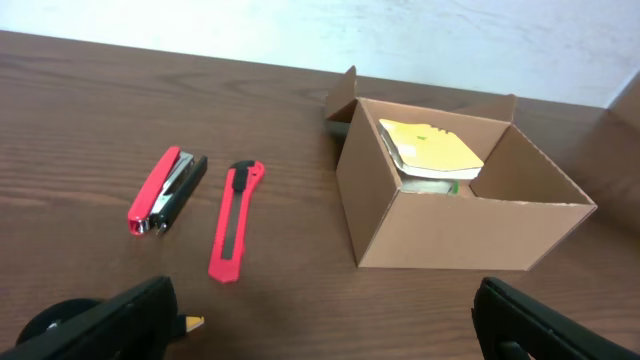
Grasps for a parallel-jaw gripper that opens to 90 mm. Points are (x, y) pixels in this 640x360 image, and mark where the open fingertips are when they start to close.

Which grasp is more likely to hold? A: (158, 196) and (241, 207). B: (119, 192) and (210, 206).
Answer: B

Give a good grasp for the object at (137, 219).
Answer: [[138, 185], [199, 198]]

